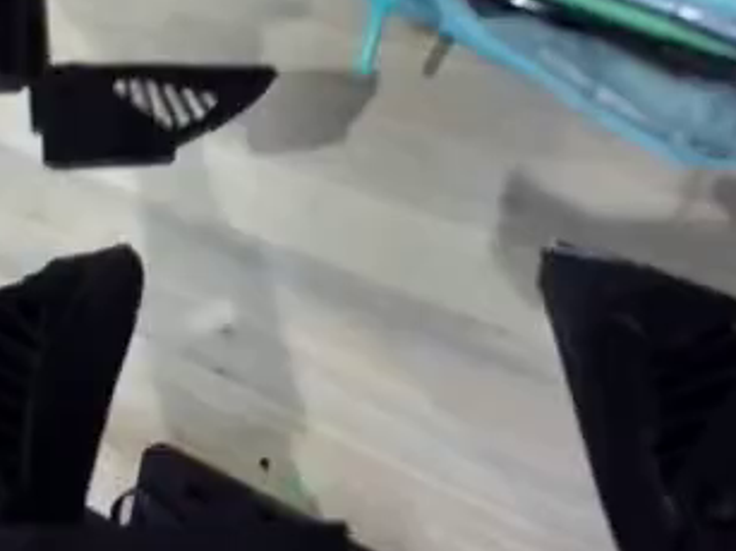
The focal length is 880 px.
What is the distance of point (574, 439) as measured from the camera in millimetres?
452

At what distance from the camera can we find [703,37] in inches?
13.77

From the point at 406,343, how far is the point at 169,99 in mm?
195

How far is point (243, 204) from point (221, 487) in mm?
174

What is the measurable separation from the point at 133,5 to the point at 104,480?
31.6 cm

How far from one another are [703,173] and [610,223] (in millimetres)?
48

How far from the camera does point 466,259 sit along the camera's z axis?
46.3 centimetres

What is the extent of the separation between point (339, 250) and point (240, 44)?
135 millimetres

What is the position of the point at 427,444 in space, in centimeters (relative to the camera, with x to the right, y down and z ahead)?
(3.2, 9.1, 48.9)

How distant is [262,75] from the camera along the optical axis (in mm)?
376

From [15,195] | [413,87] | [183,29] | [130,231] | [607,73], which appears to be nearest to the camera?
[607,73]

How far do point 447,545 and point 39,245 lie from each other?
333 millimetres

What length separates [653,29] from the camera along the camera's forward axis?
35.7 centimetres

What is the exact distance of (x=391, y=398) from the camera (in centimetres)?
49.4

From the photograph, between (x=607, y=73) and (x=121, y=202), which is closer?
(x=607, y=73)

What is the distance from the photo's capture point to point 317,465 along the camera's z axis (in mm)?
522

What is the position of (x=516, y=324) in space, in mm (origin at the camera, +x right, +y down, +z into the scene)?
(76, 25, 456)

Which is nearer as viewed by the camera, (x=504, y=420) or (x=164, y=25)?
(x=504, y=420)

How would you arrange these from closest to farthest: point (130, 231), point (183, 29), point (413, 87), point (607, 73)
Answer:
point (607, 73), point (413, 87), point (183, 29), point (130, 231)

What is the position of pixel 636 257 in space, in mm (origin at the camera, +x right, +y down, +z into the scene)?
(128, -9, 425)

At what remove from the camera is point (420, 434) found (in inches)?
19.29

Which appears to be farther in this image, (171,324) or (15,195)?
(15,195)

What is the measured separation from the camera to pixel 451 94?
45.3cm
